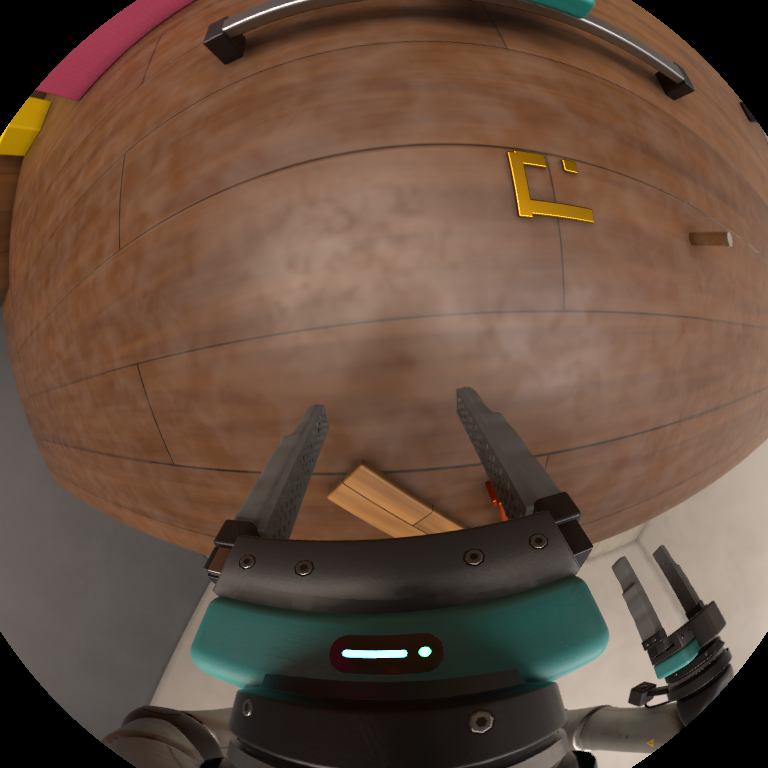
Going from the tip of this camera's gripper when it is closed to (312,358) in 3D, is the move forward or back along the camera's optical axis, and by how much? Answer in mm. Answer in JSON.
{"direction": "forward", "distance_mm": 50}

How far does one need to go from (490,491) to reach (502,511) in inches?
0.92

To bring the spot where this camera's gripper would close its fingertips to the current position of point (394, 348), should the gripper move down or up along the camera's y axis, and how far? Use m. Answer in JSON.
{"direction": "up", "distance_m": 0.043}

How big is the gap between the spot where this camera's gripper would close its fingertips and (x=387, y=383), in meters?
0.056

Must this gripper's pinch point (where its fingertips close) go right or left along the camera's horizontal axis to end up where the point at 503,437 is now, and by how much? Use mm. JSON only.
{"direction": "right", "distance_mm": 45}

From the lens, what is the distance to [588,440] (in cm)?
22.9

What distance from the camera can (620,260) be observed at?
167 millimetres

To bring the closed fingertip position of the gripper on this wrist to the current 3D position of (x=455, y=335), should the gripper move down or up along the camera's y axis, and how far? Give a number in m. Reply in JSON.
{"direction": "up", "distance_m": 0.052}

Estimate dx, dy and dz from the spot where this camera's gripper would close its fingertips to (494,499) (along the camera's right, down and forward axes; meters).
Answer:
(0.097, 0.090, 0.055)

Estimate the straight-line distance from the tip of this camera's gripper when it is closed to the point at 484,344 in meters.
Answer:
0.096

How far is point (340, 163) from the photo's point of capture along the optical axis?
16.2 centimetres

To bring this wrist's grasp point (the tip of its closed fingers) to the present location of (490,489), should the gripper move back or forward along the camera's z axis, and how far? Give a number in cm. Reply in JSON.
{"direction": "forward", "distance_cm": 6.9}

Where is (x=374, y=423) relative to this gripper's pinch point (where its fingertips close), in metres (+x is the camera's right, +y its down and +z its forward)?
(-0.012, 0.019, 0.067)

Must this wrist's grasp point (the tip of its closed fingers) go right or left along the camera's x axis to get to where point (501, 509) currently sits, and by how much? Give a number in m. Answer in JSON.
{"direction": "right", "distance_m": 0.102}

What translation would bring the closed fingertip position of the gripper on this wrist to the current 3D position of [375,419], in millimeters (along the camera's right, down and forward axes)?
(-12, 15, 65)

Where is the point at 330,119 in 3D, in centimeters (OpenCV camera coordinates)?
(-4.3, -21.5, 14.7)

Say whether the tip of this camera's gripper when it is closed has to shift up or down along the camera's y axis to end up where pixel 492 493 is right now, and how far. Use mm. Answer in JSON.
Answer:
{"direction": "down", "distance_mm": 87}

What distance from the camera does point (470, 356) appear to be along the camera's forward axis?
20.9 cm
